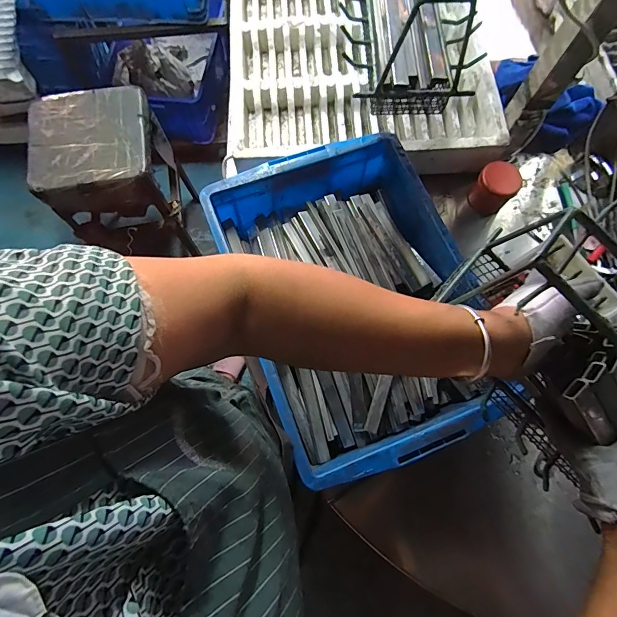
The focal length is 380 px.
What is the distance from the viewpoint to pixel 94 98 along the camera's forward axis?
3.110 ft

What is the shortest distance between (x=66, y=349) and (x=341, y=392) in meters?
0.471

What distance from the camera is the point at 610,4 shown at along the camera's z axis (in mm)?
525

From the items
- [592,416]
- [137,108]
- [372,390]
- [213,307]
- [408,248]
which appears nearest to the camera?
[213,307]

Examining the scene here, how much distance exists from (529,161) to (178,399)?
89.7 centimetres

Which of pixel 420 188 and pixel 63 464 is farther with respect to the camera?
pixel 420 188

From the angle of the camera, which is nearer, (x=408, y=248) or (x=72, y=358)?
(x=72, y=358)

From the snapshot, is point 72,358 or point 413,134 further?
point 413,134

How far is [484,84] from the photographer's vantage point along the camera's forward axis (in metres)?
0.785

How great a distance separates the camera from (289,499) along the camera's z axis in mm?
363

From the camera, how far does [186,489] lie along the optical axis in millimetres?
206

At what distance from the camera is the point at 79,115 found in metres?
0.932

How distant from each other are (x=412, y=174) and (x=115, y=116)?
29.72 inches

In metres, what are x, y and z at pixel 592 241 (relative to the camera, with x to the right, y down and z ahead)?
(0.565, -0.133, 0.758)

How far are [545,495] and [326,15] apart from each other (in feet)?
3.417

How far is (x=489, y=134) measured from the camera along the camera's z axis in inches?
29.90

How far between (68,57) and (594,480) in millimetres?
1580

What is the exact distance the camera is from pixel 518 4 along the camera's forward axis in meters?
0.980

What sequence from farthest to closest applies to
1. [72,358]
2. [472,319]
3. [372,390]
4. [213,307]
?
[372,390] → [472,319] → [213,307] → [72,358]

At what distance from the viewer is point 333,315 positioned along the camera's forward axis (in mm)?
271

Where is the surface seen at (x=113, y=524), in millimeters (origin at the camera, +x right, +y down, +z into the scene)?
(-85, 94, 165)

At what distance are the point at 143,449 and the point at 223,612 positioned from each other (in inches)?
3.84

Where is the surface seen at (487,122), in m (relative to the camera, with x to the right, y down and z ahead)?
(0.360, -0.375, 0.766)
